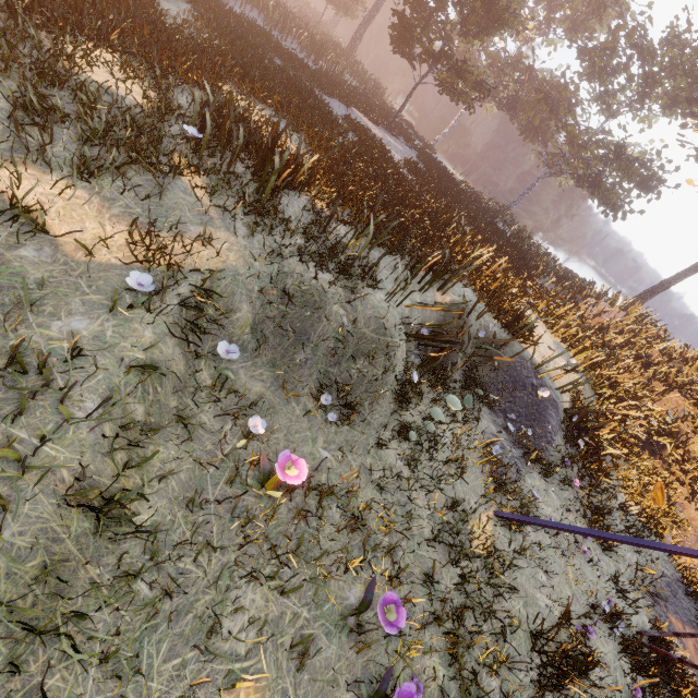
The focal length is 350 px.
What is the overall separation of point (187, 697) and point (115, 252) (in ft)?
13.7

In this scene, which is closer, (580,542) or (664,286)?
(580,542)

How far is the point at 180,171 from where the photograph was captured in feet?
17.9

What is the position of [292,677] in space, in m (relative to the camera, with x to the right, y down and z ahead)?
(-0.53, 3.10, 3.29)

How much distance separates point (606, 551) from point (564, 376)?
5.05 m

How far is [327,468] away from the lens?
4.94 m

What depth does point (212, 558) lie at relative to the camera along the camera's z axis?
3500 mm

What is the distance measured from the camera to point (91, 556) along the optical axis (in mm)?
2803

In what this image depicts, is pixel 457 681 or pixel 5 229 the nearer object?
pixel 5 229

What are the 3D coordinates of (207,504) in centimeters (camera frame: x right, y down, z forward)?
(-154, 169, 379)

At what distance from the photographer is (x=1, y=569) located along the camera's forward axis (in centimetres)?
203

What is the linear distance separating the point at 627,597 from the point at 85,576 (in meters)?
9.50

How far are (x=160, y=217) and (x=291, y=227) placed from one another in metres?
2.49

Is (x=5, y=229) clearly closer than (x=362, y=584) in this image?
Yes

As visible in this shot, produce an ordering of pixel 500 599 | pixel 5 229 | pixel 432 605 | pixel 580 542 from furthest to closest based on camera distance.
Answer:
pixel 580 542
pixel 500 599
pixel 432 605
pixel 5 229

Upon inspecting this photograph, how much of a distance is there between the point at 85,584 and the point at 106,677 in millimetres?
695

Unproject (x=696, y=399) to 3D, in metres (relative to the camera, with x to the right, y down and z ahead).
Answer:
(15.53, 2.27, 15.60)

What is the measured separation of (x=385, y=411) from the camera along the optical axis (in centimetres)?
616

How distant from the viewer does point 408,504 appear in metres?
5.45

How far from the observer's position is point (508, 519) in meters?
6.38

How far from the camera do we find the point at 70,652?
7.87ft

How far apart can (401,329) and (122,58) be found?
7.63 meters

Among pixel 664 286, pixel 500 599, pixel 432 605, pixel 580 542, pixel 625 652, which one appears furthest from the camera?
pixel 664 286
